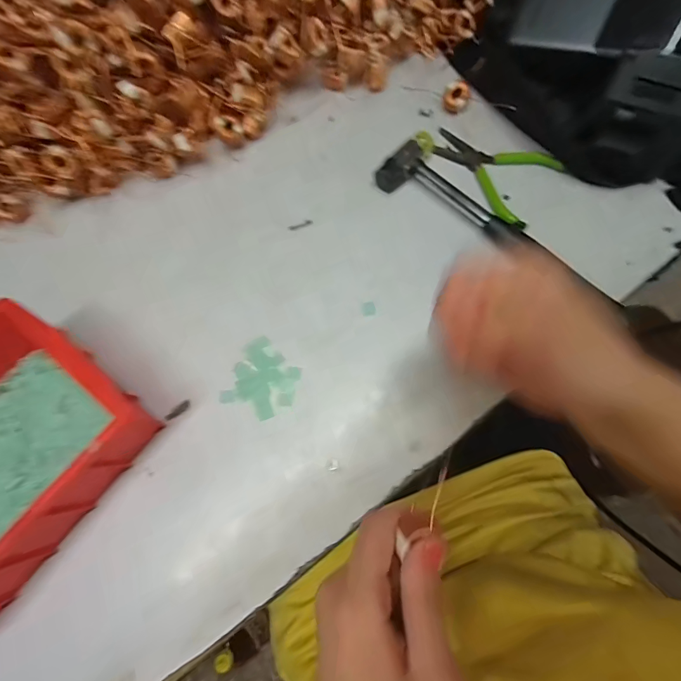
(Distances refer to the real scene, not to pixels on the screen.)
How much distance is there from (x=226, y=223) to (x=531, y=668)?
38.9cm

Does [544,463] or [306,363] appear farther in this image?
[544,463]

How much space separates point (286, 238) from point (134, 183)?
15.9 cm

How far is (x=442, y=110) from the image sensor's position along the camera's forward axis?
35.0 cm

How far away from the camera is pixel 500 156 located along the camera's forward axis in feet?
1.094

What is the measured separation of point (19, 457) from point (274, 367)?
0.197m

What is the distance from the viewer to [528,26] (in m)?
0.318

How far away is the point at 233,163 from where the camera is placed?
351 mm

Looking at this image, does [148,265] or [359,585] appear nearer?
[359,585]

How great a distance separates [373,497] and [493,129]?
34.2 centimetres

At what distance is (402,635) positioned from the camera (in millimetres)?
168

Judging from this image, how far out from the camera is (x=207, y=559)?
262 mm

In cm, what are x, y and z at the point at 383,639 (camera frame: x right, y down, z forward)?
(1.8, 12.7, 15.5)

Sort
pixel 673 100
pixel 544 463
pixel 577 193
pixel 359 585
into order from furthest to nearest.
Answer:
pixel 544 463
pixel 577 193
pixel 673 100
pixel 359 585

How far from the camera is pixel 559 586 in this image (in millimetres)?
248

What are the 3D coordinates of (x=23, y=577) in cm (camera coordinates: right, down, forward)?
(-20.7, 15.5, 23.8)

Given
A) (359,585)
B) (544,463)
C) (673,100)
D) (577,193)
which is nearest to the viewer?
(359,585)

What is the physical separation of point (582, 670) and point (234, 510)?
0.223 metres

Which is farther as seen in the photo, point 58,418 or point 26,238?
point 26,238

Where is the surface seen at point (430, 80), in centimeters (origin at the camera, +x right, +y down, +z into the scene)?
(9.0, -26.2, 36.6)

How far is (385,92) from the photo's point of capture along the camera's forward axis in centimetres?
36.7

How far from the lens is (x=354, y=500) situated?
262 mm

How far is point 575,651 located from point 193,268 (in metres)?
0.376
